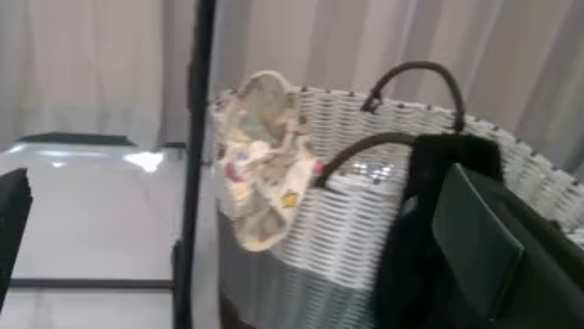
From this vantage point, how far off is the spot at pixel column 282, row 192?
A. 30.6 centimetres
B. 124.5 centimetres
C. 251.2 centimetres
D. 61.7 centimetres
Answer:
D
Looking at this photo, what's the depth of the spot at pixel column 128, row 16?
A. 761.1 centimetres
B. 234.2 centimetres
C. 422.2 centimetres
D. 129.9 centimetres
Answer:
D
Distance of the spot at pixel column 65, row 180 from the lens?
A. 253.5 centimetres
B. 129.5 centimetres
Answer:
B
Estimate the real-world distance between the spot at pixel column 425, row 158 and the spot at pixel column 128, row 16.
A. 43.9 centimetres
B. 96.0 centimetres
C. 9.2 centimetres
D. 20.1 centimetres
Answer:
B
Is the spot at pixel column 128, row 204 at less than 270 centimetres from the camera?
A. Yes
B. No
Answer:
A
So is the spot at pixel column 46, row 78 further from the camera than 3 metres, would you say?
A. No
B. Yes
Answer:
A
